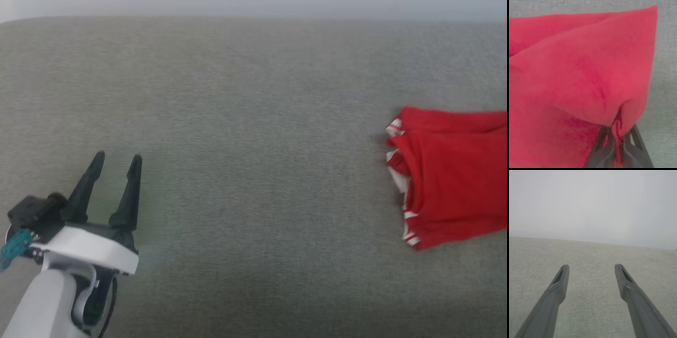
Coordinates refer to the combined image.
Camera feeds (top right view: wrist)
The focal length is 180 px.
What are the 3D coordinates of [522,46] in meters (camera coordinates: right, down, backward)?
(-0.063, -0.034, -0.170)

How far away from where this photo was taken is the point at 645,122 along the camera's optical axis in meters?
0.160

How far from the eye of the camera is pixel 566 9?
0.182 meters

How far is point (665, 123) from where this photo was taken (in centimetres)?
15.7

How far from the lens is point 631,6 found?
0.577 feet

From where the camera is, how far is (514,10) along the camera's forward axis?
0.188m

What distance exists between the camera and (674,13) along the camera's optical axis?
0.171m

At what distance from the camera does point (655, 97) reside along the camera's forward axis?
0.161 metres

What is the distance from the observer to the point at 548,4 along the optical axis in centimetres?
18.5
